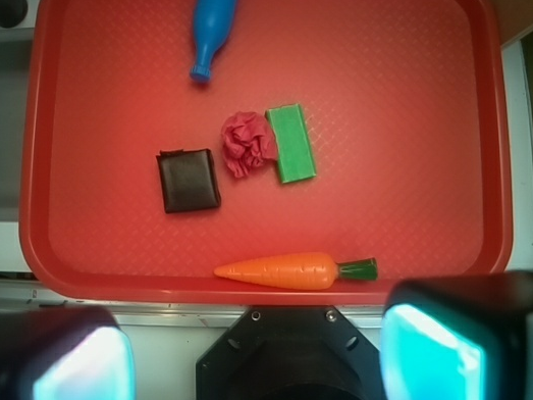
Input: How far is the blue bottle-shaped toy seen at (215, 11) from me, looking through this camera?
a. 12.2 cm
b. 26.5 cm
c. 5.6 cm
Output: b
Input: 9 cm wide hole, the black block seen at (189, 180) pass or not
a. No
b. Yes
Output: b
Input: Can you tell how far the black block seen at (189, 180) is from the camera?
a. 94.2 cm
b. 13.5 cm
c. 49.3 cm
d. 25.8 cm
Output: d
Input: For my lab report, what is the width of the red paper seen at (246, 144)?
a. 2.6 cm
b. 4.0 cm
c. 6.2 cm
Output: b
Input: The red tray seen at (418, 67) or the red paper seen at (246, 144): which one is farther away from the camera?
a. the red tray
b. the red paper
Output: a
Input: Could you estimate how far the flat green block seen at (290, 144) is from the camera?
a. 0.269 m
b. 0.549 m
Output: a
